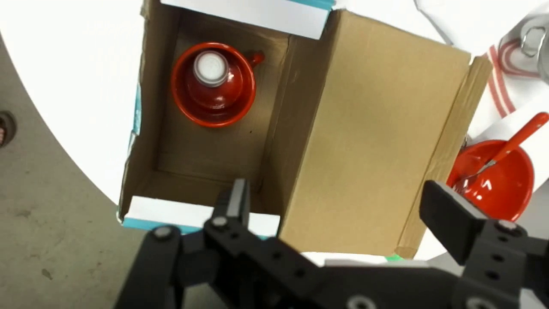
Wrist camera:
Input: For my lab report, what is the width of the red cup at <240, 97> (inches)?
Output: 3.6
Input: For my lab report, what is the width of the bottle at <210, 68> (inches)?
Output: 1.6
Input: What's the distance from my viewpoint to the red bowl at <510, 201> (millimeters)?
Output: 499
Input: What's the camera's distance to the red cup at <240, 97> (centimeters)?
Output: 38.2
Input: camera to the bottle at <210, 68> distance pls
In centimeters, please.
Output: 35.2
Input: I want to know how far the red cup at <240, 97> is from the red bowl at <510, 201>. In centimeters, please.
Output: 45.5
